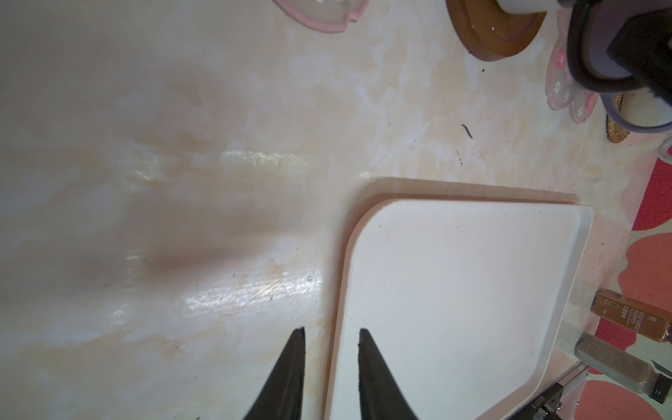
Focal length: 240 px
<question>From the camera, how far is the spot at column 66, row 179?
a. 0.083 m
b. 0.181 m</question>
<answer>a</answer>
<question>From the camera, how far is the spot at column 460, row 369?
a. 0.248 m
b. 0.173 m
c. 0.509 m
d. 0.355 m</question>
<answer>a</answer>
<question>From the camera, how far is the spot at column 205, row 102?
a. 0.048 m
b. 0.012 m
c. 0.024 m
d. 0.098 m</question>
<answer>d</answer>
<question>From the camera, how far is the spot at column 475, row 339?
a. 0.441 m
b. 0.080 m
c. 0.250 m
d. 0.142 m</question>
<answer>c</answer>
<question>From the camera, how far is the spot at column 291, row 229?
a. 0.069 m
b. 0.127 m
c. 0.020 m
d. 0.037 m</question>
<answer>b</answer>
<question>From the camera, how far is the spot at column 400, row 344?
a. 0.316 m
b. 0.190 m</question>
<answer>b</answer>
